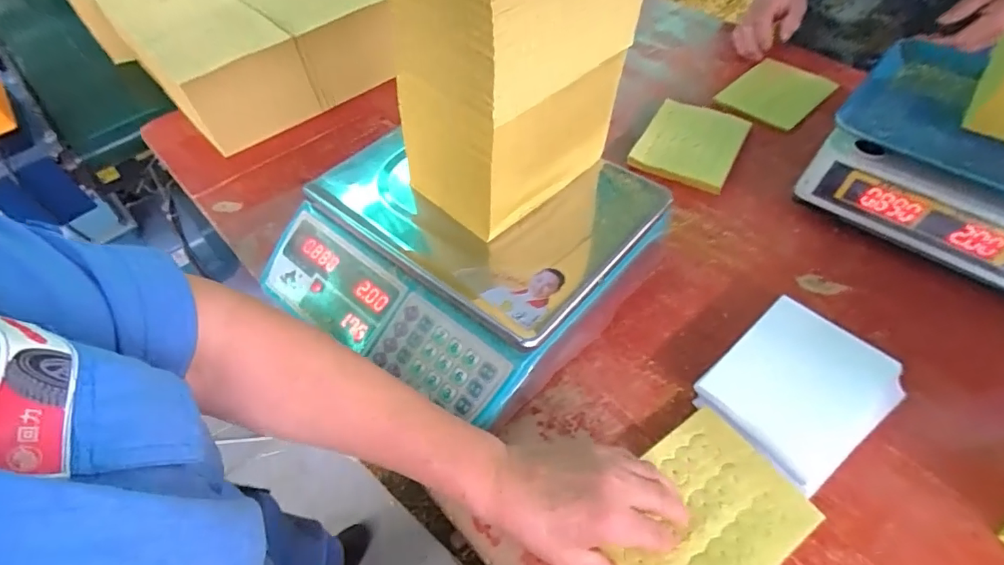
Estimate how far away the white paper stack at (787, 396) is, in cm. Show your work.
Edges: (850, 332), (750, 443)
Actual span ≈ 13.5 cm
Span in the image = √((850 - 750)² + (443 - 332)²) = 149 px
Focal length ≈ 490 px
Depth = focal length × actual span / span in the image = 490 × 13.5 / 149 = 44.4 cm
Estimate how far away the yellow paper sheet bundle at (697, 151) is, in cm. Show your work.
Edges: (644, 130), (736, 159)
Actual span ≈ 12.9 cm
Span in the image = √((736 - 644)² + (159 - 130)²) = 96 px
Depth = focal length × actual span / span in the image = 490 × 12.9 / 96 = 65.8 cm
